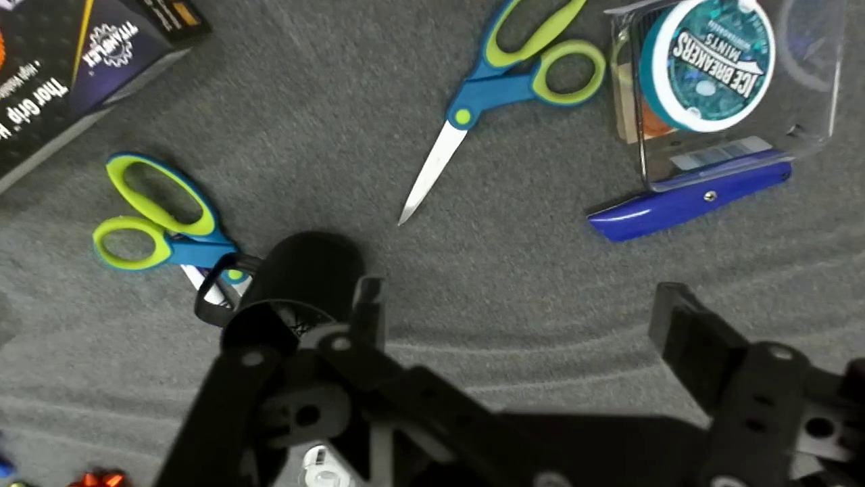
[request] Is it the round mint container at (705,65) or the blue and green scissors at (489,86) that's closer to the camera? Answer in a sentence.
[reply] The nearer to the camera, of the round mint container at (705,65) and the blue and green scissors at (489,86), is the round mint container.
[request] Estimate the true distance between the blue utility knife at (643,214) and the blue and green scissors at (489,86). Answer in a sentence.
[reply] The blue utility knife at (643,214) and the blue and green scissors at (489,86) sit about 15.0 centimetres from each other.
